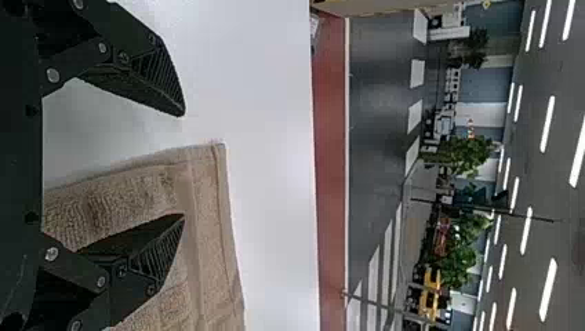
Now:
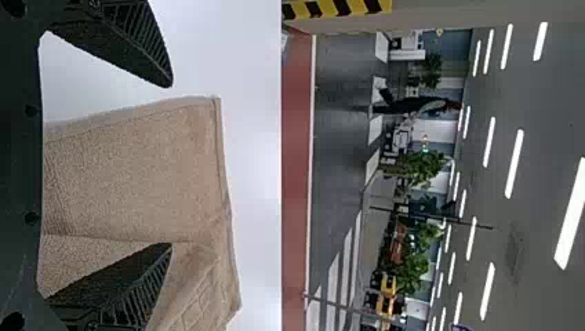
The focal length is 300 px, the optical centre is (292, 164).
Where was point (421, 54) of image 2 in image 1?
[465, 31]
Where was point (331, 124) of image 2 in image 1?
[368, 114]
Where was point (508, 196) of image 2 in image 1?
[573, 186]
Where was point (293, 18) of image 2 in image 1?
[323, 1]
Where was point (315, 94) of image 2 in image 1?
[349, 83]
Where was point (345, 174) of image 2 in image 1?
[383, 166]
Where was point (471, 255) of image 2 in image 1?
[526, 249]
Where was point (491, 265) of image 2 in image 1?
[553, 262]
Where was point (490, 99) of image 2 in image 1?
[548, 77]
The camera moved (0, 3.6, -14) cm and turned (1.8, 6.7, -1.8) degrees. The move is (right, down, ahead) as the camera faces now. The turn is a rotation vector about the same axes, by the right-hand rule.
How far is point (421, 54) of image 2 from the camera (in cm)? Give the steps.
Same point in image 1: (465, 31)
Lens distortion: small
With the camera's turn undone = (465, 31) rotated by (-1.8, -6.7, 1.8) degrees = (423, 54)
Disparity in x = 423 - 421 = 2 px, too small to triangulate
Depth by eye ≈ 810.6 cm
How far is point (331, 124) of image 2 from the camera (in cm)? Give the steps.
Same point in image 1: (368, 114)
Lens distortion: small
With the camera's turn undone = (368, 114) rotated by (-1.8, -6.7, 1.8) degrees = (333, 126)
Disparity in x = 333 - 331 = 2 px, too small to triangulate
Depth by eye ≈ 387.6 cm
